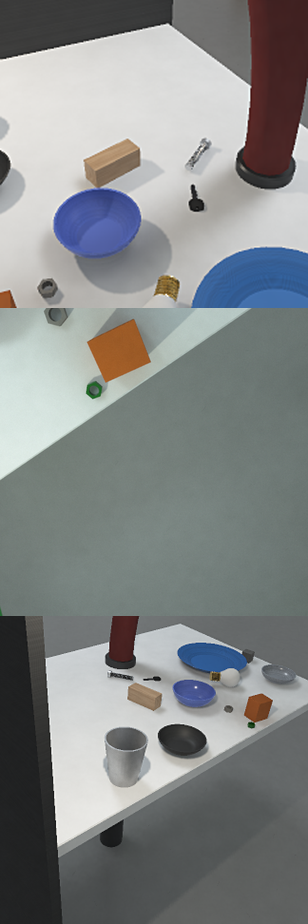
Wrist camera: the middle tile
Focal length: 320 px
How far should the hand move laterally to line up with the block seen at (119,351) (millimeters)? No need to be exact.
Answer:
Left: 20 millimetres.
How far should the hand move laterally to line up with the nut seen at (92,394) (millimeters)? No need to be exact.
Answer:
Left: 51 millimetres.
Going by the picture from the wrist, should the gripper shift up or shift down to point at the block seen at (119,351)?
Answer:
Up.
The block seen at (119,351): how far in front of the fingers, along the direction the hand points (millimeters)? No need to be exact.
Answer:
227 millimetres.
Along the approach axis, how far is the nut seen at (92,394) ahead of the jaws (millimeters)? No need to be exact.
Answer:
274 millimetres.
